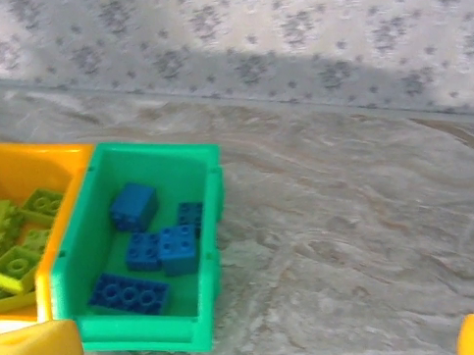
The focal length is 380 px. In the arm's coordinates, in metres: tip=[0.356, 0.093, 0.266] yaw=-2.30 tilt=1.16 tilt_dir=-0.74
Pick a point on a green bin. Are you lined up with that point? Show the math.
Green bin: at (208, 251)
Where the gripper would land if lowered vertically: below the image
Error right in the image ≈ -0.044 m
Error up in the image ≈ 0.129 m
Image right, in the arm's axes = (cos(yaw), sin(yaw)) = (cos(-2.30), sin(-2.30)) = (-0.666, -0.746)
Image up, in the arm's axes = (-sin(yaw), cos(yaw)) = (0.746, -0.666)
Move = error right · image right + error up · image up = -0.044 · (-0.666, -0.746) + 0.129 · (0.746, -0.666) = (0.126, -0.053) m
New position = tip + move = (0.356, 0.093) + (0.126, -0.053) = (0.482, 0.040) m
Distance to move = √(0.126² + (-0.053)²) = 0.137 m
Lined up (within 0.02 m)? 0.137 ≥ 0.02, so no
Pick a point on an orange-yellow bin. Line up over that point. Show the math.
Orange-yellow bin: at (20, 155)
Where the gripper would land if lowered vertically: below the image
Error right in the image ≈ -0.235 m
Error up in the image ≈ 0.234 m
Image right, in the arm's axes = (cos(yaw), sin(yaw)) = (cos(-2.30), sin(-2.30)) = (-0.666, -0.746)
Image up, in the arm's axes = (-sin(yaw), cos(yaw)) = (0.746, -0.666)
Move = error right · image right + error up · image up = -0.235 · (-0.666, -0.746) + 0.234 · (0.746, -0.666) = (0.331, 0.019) m
New position = tip + move = (0.356, 0.093) + (0.331, 0.019) = (0.687, 0.112) m
Distance to move = √(0.331² + 0.019²) = 0.332 m
Lined up before the move (within 0.02 m)? 0.332 ≥ 0.02, so no
